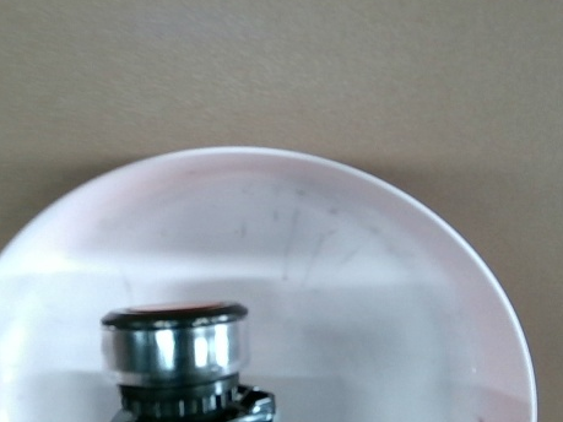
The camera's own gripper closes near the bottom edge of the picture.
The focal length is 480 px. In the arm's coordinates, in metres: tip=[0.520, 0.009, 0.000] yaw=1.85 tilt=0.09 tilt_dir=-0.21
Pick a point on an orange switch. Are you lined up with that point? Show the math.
Orange switch: pixel (176, 355)
Spot straight below the gripper: (207, 403)
Error right in the picture ≈ -0.001 m
Error up in the picture ≈ 0.044 m
Picture right, in the arm's axes = (cos(yaw), sin(yaw)) = (cos(1.85), sin(1.85)) = (-0.276, 0.961)
Picture up, in the arm's axes = (-sin(yaw), cos(yaw)) = (-0.961, -0.276)
Move = error right × picture right + error up × picture up = -0.001 × (-0.276, 0.961) + 0.044 × (-0.961, -0.276) = (-0.042, -0.013) m
New position = tip + move = (0.520, 0.009) + (-0.042, -0.013) = (0.478, -0.004) m
Length of the move = √((-0.042)² + (-0.013)²) = 0.044 m
Lined up (within 0.02 m)? 0.044 ≥ 0.02, so no
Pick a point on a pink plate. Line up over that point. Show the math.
Pink plate: pixel (369, 263)
Spot straight below the gripper: (207, 403)
Error right in the picture ≈ 0.054 m
Error up in the picture ≈ 0.053 m
Picture right, in the arm's axes = (cos(yaw), sin(yaw)) = (cos(1.85), sin(1.85)) = (-0.276, 0.961)
Picture up, in the arm's axes = (-sin(yaw), cos(yaw)) = (-0.961, -0.276)
Move = error right × picture right + error up × picture up = 0.054 × (-0.276, 0.961) + 0.053 × (-0.961, -0.276) = (-0.066, 0.037) m
New position = tip + move = (0.520, 0.009) + (-0.066, 0.037) = (0.454, 0.046) m
Length of the move = √((-0.066)² + 0.037²) = 0.076 m
Already lined up (within 0.02 m)? 0.076 ≥ 0.02, so no
